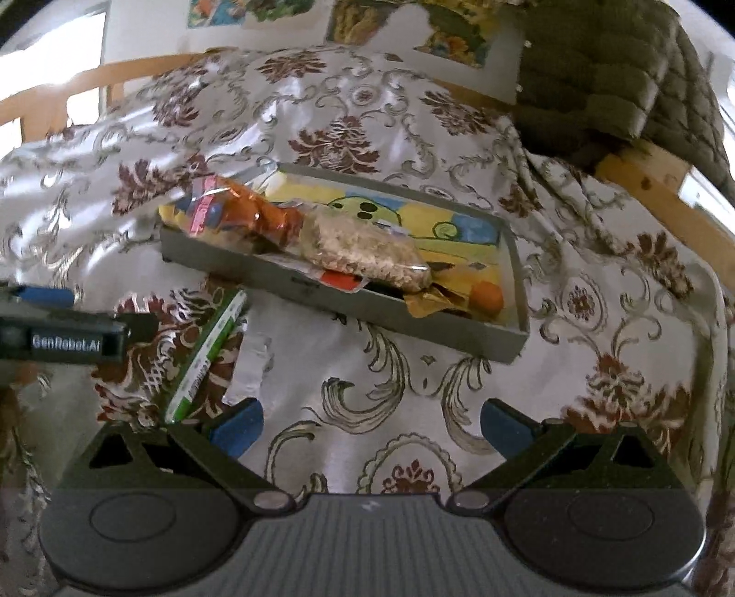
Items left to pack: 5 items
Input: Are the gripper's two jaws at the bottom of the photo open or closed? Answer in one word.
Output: Open
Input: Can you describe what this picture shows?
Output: A gripper reaches toward a shallow grey-edged box of packaged snacks and a round orange item, with a green stick-shaped packet lying nearby on ornate floral fabric.
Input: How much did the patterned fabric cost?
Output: Can't tell from a photo
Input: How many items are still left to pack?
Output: There are 5 items left to pack.
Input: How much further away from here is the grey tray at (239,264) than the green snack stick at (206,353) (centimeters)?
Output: 4.5 cm.
